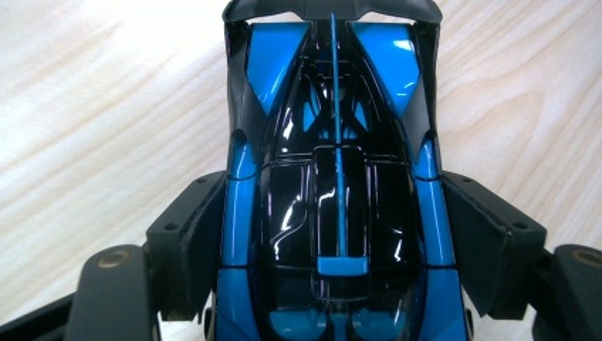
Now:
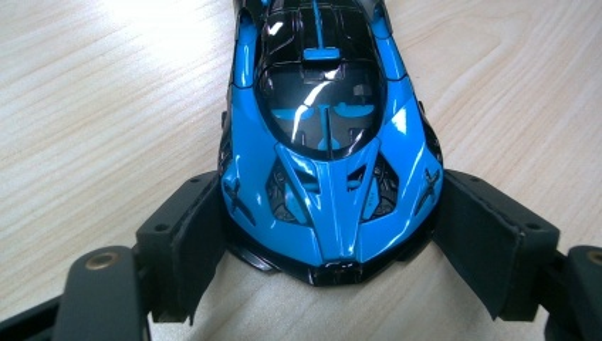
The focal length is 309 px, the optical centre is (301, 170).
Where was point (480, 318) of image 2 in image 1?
out of view
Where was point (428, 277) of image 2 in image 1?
out of view
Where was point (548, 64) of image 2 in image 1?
out of view
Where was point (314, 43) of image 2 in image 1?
moved
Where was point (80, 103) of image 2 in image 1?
out of view
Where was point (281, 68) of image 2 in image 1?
moved
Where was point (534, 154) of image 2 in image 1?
out of view
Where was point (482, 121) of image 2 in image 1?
out of view
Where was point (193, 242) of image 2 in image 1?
on the gripper
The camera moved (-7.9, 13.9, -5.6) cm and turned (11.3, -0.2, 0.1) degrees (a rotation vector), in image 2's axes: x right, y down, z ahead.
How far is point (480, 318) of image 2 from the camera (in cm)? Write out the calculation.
Match in image 1: out of view, so can't triangulate
Estimated depth ≈ 9.2 cm
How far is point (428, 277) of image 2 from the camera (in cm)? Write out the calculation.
Match in image 1: out of view, so can't triangulate
Estimated depth ≈ 9.8 cm
